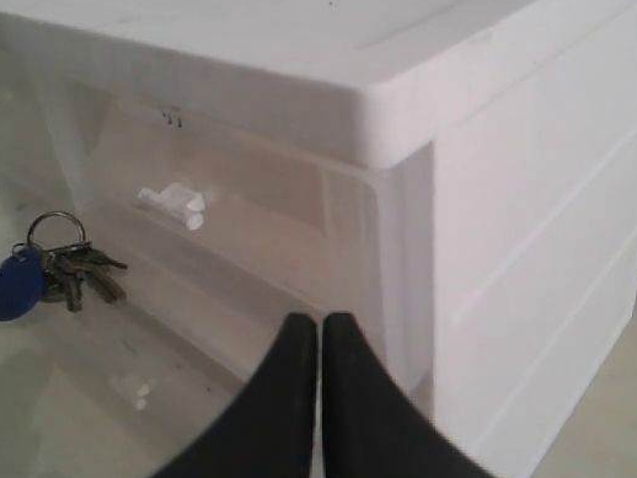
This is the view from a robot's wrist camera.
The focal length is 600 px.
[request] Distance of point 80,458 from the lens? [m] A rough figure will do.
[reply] 0.33m
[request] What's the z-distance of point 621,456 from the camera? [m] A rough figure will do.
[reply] 0.31m
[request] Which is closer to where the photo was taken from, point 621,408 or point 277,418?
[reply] Point 277,418
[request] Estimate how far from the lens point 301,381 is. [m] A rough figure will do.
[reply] 0.09m
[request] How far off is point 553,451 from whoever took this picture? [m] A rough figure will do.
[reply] 0.32m
